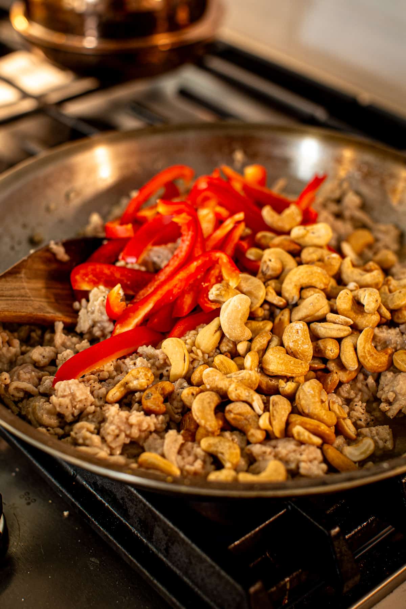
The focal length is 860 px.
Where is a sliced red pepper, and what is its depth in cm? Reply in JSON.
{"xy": [176, 287], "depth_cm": 46.1}
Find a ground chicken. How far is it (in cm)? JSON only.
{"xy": [71, 399], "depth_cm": 41.0}
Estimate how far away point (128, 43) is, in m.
0.607
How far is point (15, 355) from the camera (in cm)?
45.2
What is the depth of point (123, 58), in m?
0.610
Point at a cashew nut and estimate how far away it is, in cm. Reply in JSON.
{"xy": [235, 318], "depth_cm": 43.2}
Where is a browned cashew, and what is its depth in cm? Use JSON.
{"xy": [303, 281], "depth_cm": 46.1}
